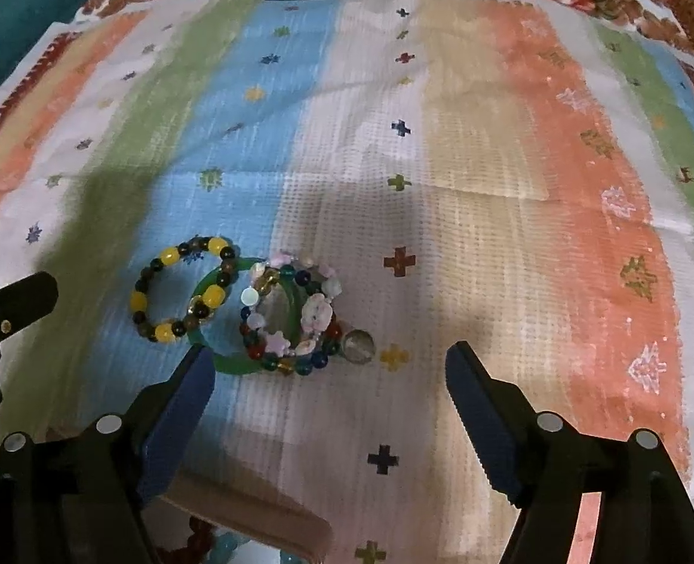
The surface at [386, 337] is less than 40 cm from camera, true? yes
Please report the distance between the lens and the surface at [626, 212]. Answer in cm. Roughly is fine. approx. 24 cm
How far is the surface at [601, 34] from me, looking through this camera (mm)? approx. 362 mm
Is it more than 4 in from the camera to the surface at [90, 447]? no
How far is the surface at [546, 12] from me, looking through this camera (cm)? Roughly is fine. approx. 38 cm
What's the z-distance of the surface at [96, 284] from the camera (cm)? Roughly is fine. approx. 23 cm
